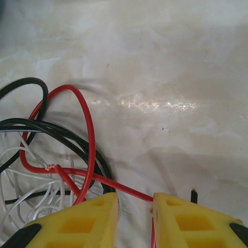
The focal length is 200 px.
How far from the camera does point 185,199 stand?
11.2cm

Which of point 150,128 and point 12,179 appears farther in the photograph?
point 12,179

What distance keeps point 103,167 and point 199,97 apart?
0.229 ft

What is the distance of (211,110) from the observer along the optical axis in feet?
0.330

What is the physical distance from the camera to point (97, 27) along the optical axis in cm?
12.0

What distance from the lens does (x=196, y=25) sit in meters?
0.098

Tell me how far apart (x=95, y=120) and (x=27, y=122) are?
48 mm

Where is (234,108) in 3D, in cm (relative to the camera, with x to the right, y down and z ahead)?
(5.4, -0.8, 9.6)

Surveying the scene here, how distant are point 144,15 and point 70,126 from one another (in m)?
0.081

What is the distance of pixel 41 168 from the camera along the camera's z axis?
135 mm

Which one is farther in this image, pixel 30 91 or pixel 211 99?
pixel 30 91

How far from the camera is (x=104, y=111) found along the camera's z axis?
12.5 centimetres

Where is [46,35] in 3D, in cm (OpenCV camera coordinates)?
(-5.0, -5.8, 13.5)

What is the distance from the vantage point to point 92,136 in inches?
4.48

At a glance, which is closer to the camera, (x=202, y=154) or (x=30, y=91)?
(x=202, y=154)

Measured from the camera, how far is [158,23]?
10.5 centimetres

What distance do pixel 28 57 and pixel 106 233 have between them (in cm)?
12.9

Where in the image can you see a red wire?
(91, 139)
